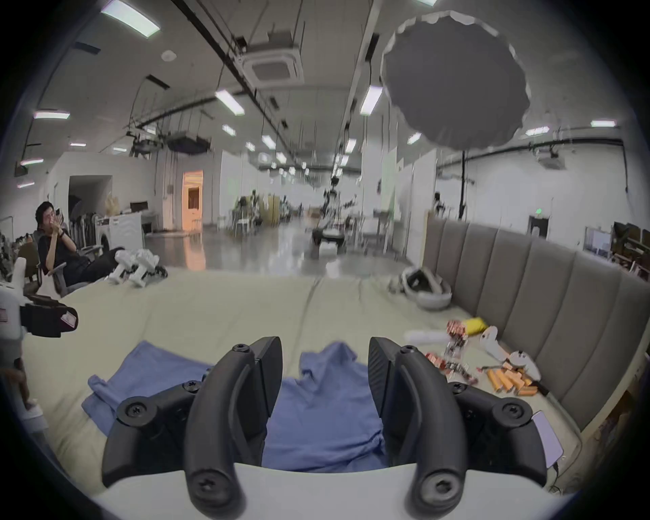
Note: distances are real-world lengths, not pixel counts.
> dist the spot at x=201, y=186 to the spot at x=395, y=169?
The actual distance between the spot at x=201, y=186 and the spot at x=395, y=169 is close to 6.71 metres.
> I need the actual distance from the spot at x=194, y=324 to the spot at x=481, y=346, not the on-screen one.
Taking depth into account, the spot at x=194, y=324 and the spot at x=481, y=346 are 0.91 metres apart.
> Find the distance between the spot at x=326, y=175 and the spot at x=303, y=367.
Straight-line distance, the spot at x=326, y=175 to the spot at x=303, y=367: 7.46 metres.
